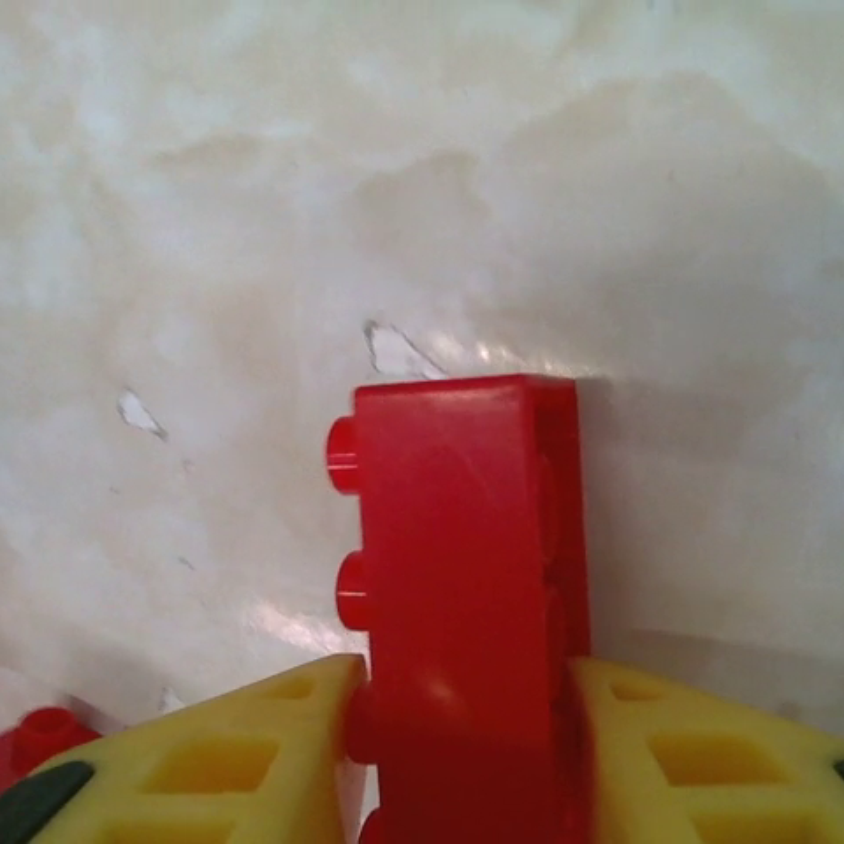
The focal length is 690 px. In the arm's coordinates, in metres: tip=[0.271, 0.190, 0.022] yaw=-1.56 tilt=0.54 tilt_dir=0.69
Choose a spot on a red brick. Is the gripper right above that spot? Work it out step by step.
Red brick: at (470, 582)
Spot straight below the gripper: (465, 690)
Error right in the image ≈ 0.007 m
Error up in the image ≈ 0.020 m
Image right, in the arm's axes = (cos(yaw), sin(yaw)) = (cos(-1.56), sin(-1.56)) = (0.011, -1.000)
Image up, in the arm's axes = (-sin(yaw), cos(yaw)) = (1.000, 0.011)
Move = error right × image right + error up × image up = 0.007 × (0.011, -1.000) + 0.020 × (1.000, 0.011) = (0.020, -0.007) m
New position = tip + move = (0.271, 0.190) + (0.020, -0.007) = (0.291, 0.183) m
Length of the move = √(0.020² + (-0.007)²) = 0.021 m
Lined up (within 0.02 m)? 0.021 ≥ 0.02, so no
